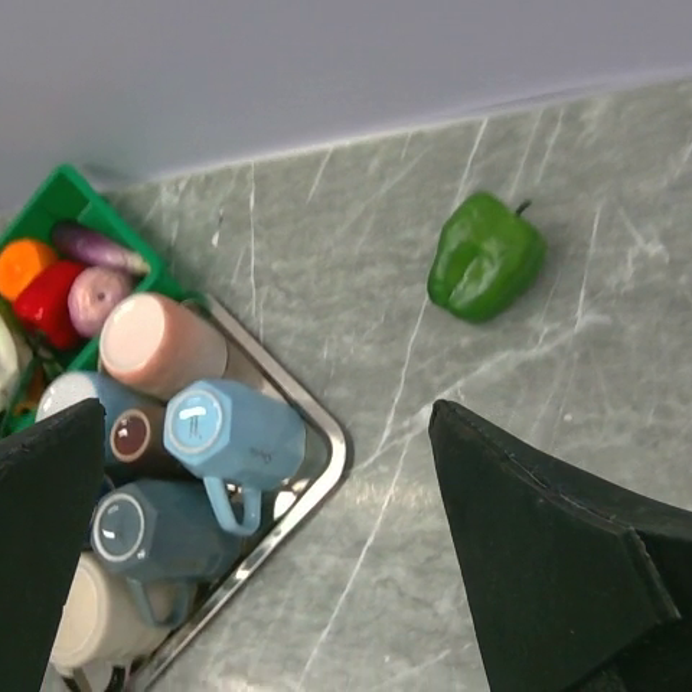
To drag the green pepper seen at (489, 258) away from the pale blue mug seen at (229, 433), should I pull it rightward in the picture?
Yes.
Sweeping a sheet leftward across the whole view, which ends up covered first: the green pepper seen at (489, 258) or the pale blue mug?
The green pepper.
